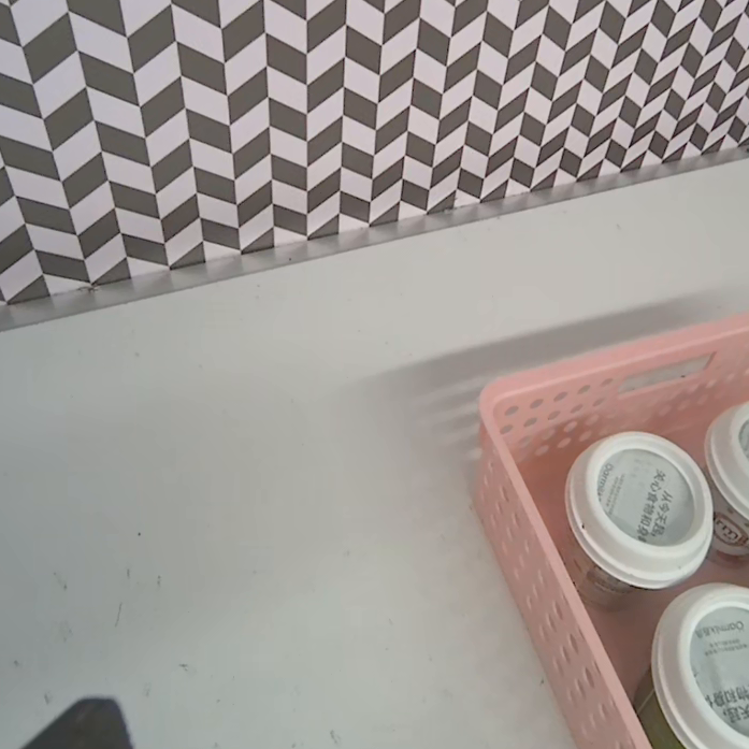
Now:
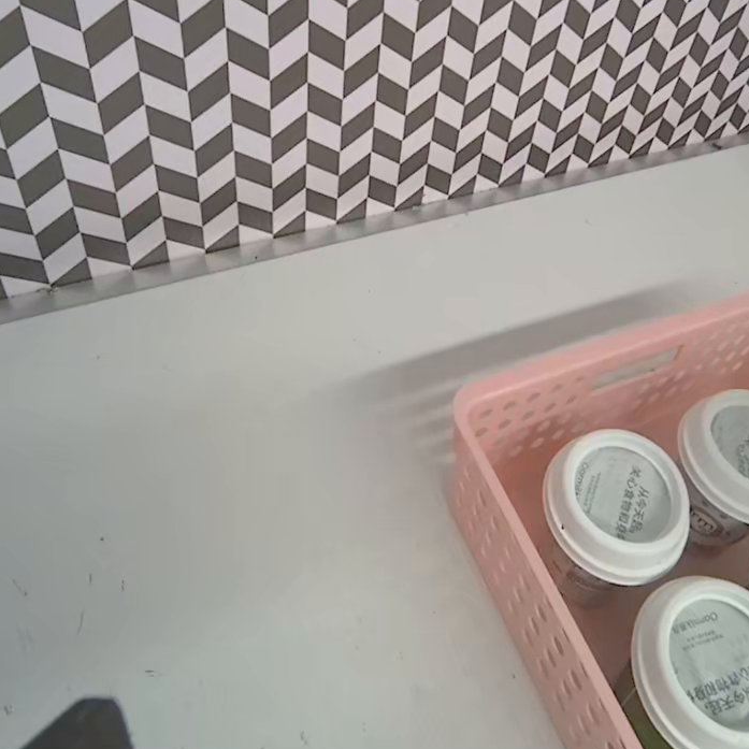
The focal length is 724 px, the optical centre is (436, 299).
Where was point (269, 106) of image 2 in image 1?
[305, 110]
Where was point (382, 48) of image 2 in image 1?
[417, 53]
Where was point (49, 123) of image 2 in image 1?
[93, 125]
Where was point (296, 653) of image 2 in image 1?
[326, 651]
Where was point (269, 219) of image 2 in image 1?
[303, 222]
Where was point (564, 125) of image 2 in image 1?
[597, 130]
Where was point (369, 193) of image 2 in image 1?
[401, 197]
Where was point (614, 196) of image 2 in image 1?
[646, 202]
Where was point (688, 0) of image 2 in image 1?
[724, 5]
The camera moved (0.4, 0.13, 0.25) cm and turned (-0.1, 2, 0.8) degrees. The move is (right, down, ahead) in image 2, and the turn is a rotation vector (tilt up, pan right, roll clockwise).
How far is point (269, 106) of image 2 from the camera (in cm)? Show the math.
Same point in image 1: (305, 110)
Lens distortion: small, but non-square pixels can throw off triangulation
Depth ≈ 46.9 cm
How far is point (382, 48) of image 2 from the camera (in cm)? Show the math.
Same point in image 1: (417, 53)
Lens distortion: small, but non-square pixels can throw off triangulation
Depth ≈ 48.1 cm
